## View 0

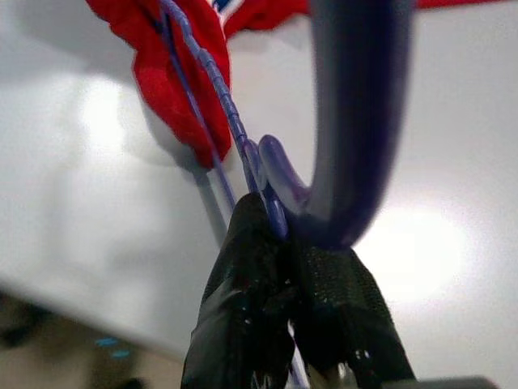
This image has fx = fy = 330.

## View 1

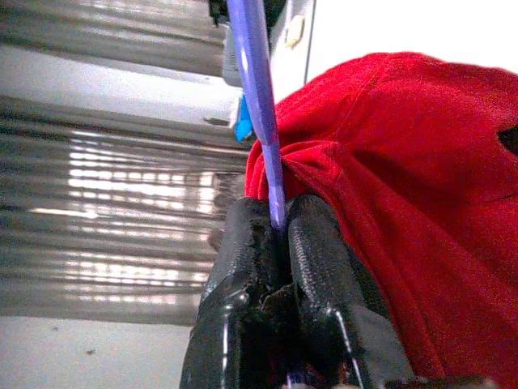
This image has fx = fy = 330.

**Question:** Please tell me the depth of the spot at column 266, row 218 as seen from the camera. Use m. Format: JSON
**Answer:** {"answer_m": 0.080}

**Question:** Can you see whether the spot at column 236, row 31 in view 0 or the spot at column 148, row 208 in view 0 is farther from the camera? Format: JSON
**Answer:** {"answer": "spot at column 236, row 31 in view 0"}

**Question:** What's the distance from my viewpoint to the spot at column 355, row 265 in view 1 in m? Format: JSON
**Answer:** {"answer_m": 0.064}

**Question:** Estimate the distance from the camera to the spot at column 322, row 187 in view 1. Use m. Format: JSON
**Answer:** {"answer_m": 0.098}

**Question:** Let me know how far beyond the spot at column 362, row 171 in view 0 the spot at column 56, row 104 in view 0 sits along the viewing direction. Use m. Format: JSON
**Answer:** {"answer_m": 0.124}

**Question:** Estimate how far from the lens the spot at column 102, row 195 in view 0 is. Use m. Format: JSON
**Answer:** {"answer_m": 0.172}

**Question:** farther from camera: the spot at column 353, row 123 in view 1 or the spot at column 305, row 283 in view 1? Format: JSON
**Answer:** {"answer": "spot at column 353, row 123 in view 1"}

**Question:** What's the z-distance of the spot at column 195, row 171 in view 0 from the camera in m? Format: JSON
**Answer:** {"answer_m": 0.189}

